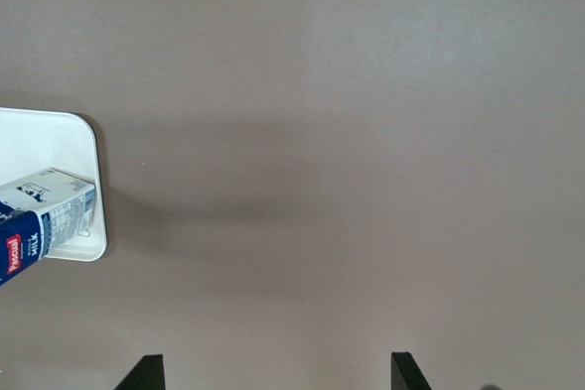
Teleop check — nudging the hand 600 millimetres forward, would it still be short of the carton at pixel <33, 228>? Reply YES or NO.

NO

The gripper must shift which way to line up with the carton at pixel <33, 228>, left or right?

left

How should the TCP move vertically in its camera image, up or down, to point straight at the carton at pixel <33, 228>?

up

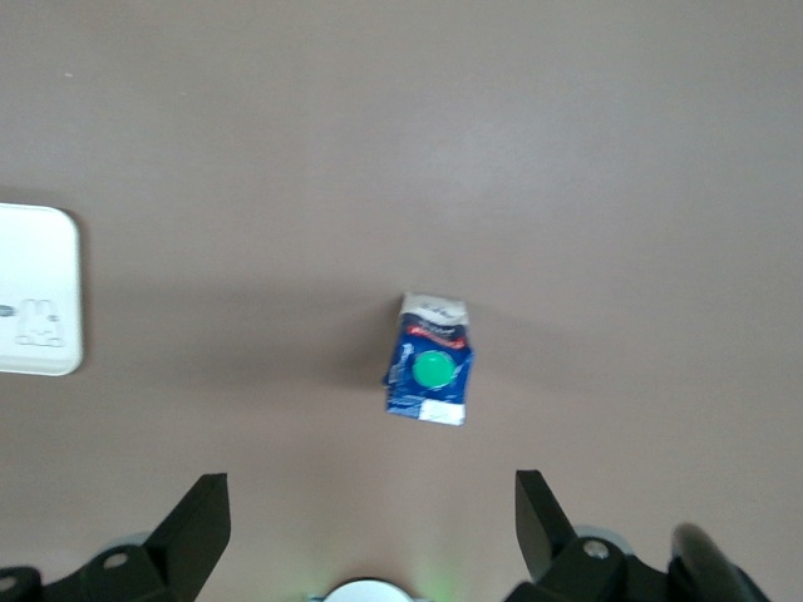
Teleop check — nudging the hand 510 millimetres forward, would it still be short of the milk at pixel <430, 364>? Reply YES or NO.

NO

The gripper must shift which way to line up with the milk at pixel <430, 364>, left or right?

right

